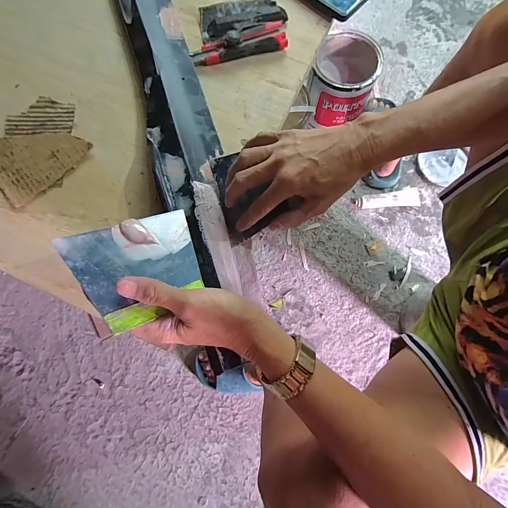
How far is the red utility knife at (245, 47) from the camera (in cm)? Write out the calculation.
Opposite edges: (193, 63), (288, 39)
True size across the line of sight: about 14.2 cm
Apparent size = sqrt((288 - 193)^2 + (63 - 39)^2) = 98 px
Focal length: about 290 px
Depth = focal length * true size / apparent size = 290 * 14.2 / 98 = 42.0 cm
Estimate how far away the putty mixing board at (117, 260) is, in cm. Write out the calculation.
Opposite edges: (55, 249), (185, 214)
True size across the line of sight: about 11.9 cm
Apparent size = sqrt((185 - 55)^2 + (249 - 214)^2) = 135 px
Depth = focal length * true size / apparent size = 290 * 11.9 / 135 = 25.6 cm
